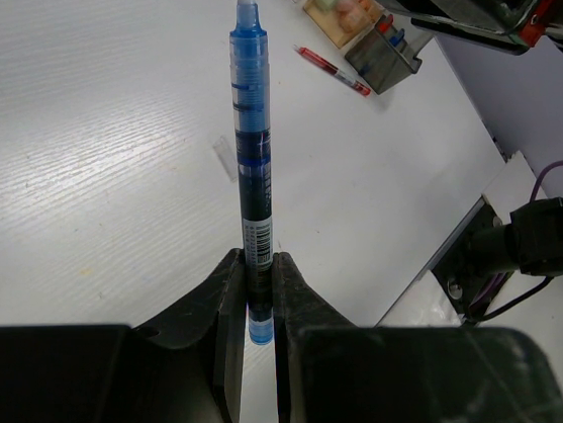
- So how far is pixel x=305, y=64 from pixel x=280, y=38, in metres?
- Best guess: 0.042 m.
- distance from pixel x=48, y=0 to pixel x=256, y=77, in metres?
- Approximately 0.334 m.
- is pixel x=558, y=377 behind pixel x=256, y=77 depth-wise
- Yes.
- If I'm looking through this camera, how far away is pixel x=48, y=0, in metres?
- It's about 0.329 m away.
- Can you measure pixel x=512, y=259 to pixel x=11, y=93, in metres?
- About 0.558 m apart.
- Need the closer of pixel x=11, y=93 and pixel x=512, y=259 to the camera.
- Pixel x=11, y=93.
